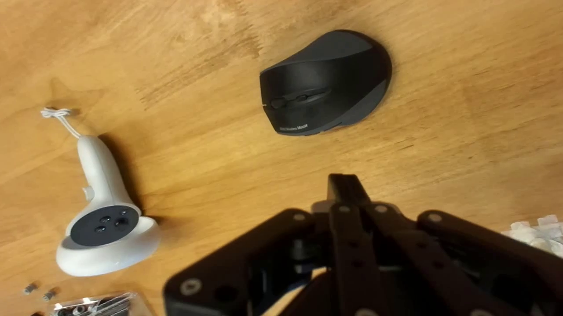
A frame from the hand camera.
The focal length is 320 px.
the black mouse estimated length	4.0 inches.
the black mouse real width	2.7 inches.
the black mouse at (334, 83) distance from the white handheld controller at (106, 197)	10.0 inches.
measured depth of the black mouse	9.0 inches.
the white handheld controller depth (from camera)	12.8 inches.
